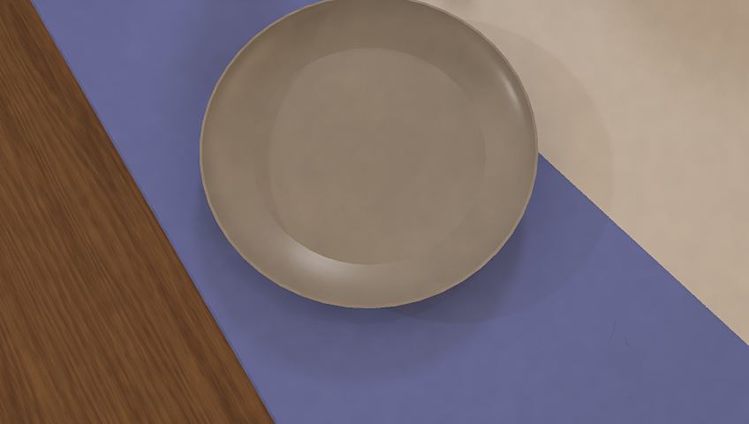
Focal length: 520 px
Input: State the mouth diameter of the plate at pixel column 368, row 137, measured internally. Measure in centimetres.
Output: 19.7 centimetres
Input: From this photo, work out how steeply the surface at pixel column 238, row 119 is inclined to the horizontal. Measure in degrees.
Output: 29°
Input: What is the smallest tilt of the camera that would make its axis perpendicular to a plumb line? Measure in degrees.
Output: 74°
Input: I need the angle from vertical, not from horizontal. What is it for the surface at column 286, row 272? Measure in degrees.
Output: 52°
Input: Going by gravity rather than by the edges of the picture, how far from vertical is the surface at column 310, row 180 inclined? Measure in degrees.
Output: 90°
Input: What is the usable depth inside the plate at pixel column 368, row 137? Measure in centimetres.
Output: 1.9 centimetres
